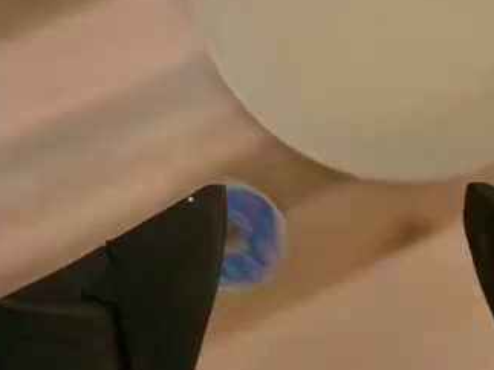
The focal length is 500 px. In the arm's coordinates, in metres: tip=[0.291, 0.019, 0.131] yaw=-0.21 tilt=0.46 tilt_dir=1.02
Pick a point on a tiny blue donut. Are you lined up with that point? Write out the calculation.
Tiny blue donut: at (256, 219)
Where the gripper would land: (281, 183)
Gap right in the image ≈ -0.014 m
Gap up in the image ≈ -0.016 m
Image right, in the arm's axes = (cos(yaw), sin(yaw)) = (cos(-0.21), sin(-0.21)) = (0.978, -0.208)
Image up, in the arm's axes = (-sin(yaw), cos(yaw)) = (0.208, 0.978)
Move = gap right * image right + gap up * image up = -0.014 * (0.978, -0.208) + (-0.016) * (0.208, 0.978) = (-0.017, -0.013) m
Goal = tip + move = (0.291, 0.019) + (-0.017, -0.013) = (0.274, 0.006) m
Distance to move = sqrt((-0.017)^2 + (-0.013)^2) = 0.021 m
Lined up (within 0.02 m)? 0.021 >= 0.02, so no
